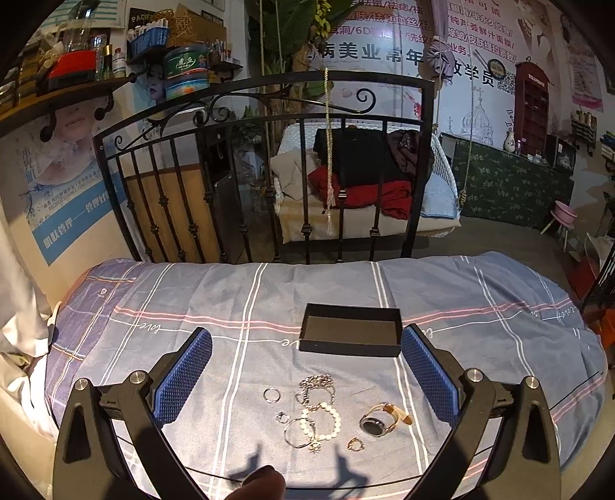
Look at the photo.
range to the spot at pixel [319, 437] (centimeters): 29.1
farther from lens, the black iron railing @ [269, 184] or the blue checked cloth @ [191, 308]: black iron railing
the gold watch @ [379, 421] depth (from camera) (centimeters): 28.0
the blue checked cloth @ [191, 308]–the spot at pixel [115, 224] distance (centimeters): 79.0
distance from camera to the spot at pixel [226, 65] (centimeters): 134.1
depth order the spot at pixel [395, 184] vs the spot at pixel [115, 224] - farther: spot at pixel [395, 184]
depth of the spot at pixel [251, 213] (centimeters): 200.6
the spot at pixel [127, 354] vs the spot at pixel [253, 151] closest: spot at pixel [127, 354]
